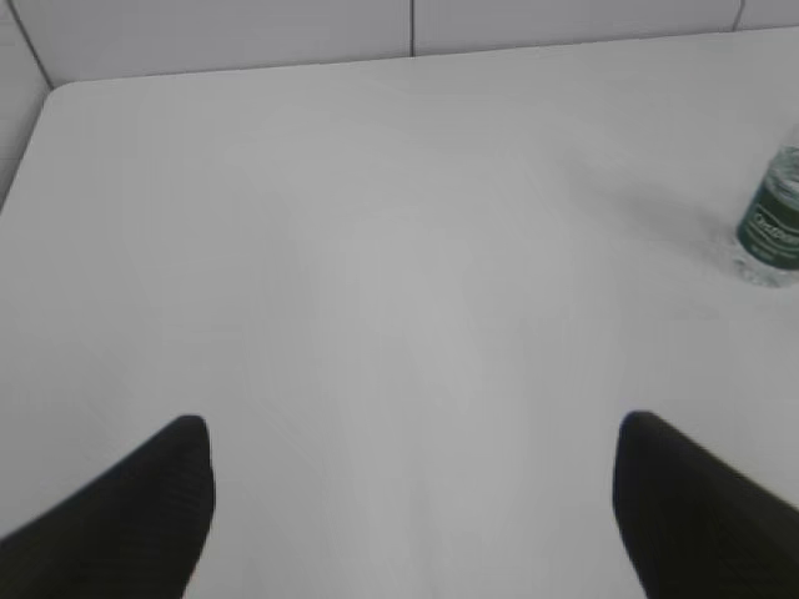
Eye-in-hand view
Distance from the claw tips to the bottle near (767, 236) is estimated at 42.9 cm.
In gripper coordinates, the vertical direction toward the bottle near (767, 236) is down.
